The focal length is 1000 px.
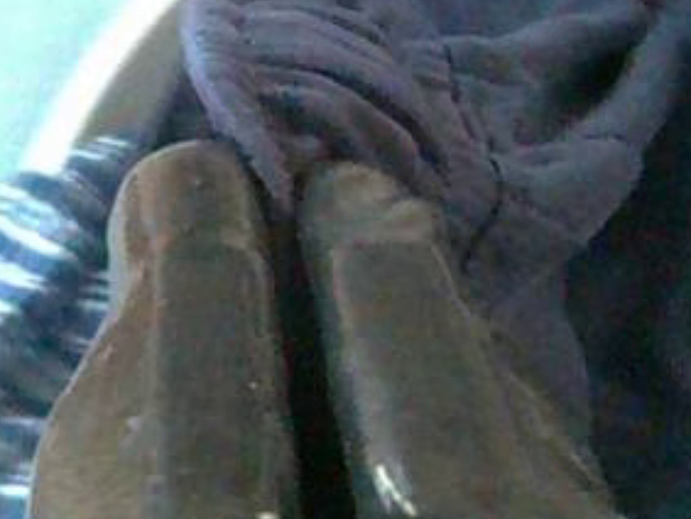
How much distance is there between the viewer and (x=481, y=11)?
32.8 cm

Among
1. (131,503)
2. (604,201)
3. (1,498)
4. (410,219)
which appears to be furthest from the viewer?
(1,498)

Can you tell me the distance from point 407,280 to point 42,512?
0.029 metres

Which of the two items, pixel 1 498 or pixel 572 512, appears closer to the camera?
pixel 572 512

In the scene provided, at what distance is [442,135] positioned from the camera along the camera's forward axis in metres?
0.118

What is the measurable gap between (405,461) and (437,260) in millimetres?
17

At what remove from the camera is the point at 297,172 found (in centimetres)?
9.2

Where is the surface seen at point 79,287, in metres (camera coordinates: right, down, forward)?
(-0.096, 0.011, 0.351)

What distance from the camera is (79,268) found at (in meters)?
0.354

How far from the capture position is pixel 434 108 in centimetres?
12.0

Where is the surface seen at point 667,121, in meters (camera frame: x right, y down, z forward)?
(0.078, -0.035, 0.254)

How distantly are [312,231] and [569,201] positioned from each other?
6.8 centimetres

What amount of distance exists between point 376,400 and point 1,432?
0.911 ft

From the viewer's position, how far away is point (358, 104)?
0.348ft

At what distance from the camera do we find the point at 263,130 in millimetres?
92

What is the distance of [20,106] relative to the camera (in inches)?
15.70
